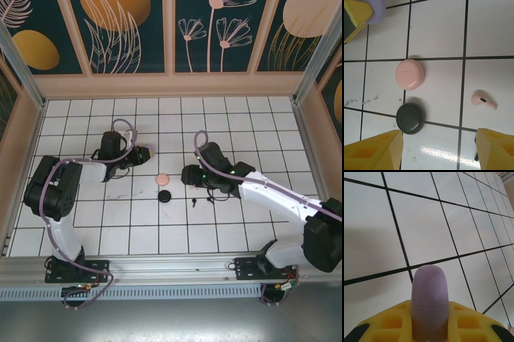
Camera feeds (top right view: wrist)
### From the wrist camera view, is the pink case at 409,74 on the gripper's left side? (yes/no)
Yes.

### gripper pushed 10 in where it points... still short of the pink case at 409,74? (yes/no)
No.

